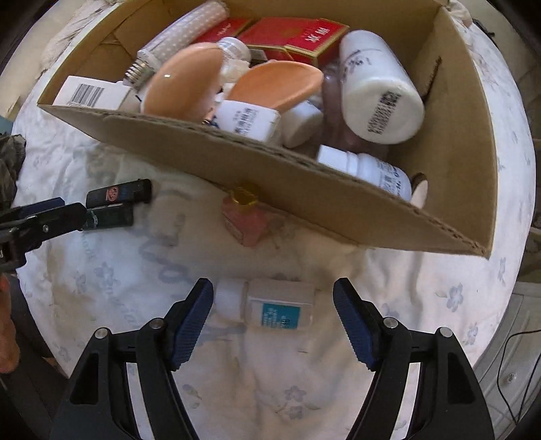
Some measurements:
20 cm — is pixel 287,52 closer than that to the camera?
Yes.
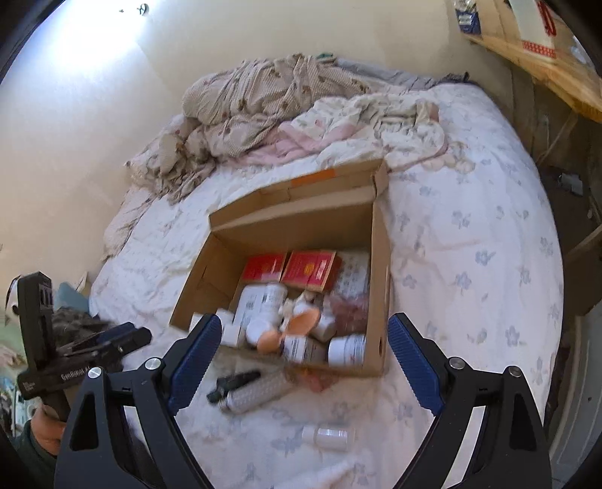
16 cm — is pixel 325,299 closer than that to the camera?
No.
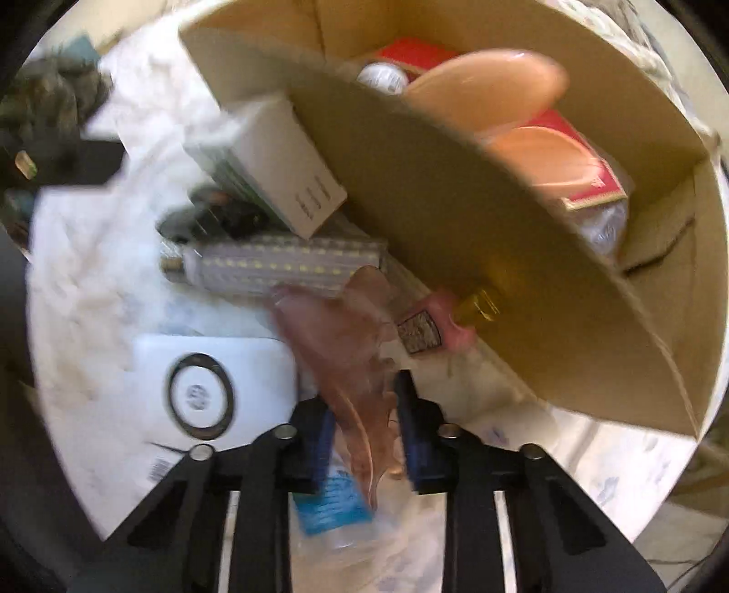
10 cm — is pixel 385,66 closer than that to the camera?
No.
